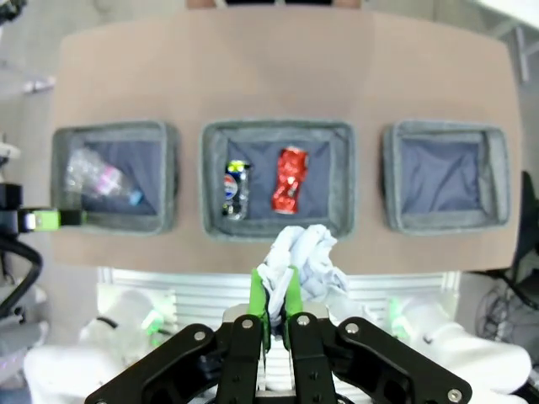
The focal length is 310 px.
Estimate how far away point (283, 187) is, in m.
0.579
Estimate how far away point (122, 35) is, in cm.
60.1
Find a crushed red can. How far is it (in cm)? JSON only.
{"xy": [292, 162], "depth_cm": 57.2}
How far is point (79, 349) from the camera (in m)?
0.474
